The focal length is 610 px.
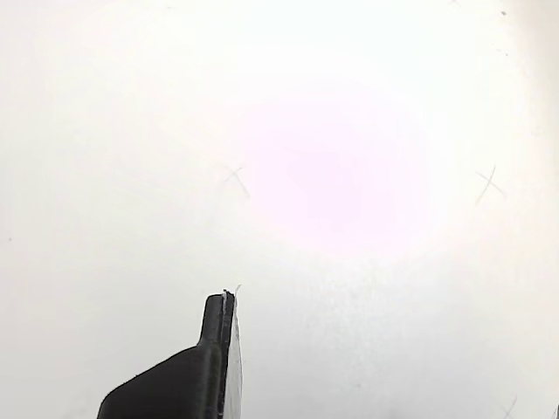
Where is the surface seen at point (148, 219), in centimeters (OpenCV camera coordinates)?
(-5.6, 0.3, 22.5)

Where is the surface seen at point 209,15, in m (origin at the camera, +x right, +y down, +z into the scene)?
(-0.040, -0.092, 0.265)

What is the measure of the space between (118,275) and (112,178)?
1.57 inches

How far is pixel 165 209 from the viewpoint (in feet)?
0.745

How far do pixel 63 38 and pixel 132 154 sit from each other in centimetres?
7.8

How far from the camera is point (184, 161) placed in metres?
0.235

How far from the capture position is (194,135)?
0.240 m

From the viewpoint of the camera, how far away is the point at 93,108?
0.243m

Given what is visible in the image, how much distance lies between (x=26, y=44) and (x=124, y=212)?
109 mm

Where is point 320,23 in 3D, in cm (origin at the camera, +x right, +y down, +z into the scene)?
(1.1, -8.8, 26.7)

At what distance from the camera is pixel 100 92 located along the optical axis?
245mm

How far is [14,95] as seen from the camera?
0.243 m

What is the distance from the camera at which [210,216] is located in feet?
0.746

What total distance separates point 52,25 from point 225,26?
0.088 meters

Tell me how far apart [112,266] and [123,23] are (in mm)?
119

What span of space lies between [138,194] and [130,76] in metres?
0.056

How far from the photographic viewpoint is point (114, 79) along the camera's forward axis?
0.808ft

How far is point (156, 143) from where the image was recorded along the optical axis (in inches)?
9.33
